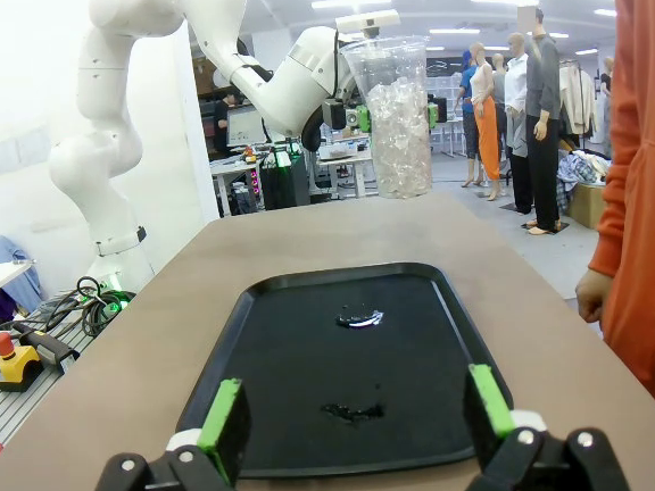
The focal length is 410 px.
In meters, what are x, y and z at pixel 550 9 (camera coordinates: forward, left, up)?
(3.966, -2.744, 2.885)

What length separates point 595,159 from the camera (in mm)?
2924

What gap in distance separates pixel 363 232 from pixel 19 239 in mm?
2280

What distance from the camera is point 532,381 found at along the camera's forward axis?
287mm

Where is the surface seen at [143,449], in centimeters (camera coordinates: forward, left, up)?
(27.8, 14.5, -16.1)

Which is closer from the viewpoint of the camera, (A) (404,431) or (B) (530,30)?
(A) (404,431)

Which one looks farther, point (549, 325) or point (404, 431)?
point (549, 325)

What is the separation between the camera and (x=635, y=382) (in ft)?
0.82

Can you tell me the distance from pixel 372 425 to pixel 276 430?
0.235 feet

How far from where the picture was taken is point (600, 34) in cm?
435.1

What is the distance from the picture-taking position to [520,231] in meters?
3.06

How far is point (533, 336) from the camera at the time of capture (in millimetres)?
339

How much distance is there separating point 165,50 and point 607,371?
193.7cm

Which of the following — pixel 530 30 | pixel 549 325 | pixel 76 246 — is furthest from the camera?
pixel 530 30

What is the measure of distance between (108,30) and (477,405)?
849 mm

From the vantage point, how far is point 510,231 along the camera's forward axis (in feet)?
10.18

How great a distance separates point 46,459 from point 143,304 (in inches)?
12.64

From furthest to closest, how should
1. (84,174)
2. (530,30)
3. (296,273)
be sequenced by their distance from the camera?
(530,30) → (84,174) → (296,273)

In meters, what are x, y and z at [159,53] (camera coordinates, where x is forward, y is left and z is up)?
(1.640, 0.754, 0.874)

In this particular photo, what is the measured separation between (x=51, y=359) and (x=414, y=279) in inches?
24.64

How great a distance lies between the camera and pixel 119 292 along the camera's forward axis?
30.99 inches

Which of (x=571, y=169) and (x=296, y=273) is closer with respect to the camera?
(x=296, y=273)

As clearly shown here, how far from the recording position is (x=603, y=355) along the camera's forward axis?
0.29 meters
